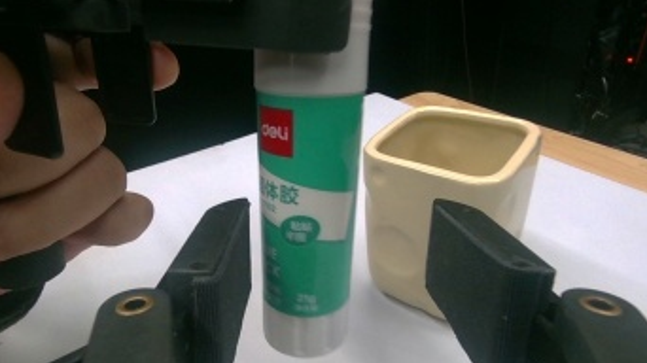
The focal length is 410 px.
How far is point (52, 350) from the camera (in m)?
0.271
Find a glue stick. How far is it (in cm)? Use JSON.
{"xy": [311, 86], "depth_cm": 6.8}
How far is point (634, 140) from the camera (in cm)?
174.3
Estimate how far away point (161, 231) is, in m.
0.375
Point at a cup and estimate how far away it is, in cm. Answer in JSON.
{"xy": [453, 154], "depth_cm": 27.6}
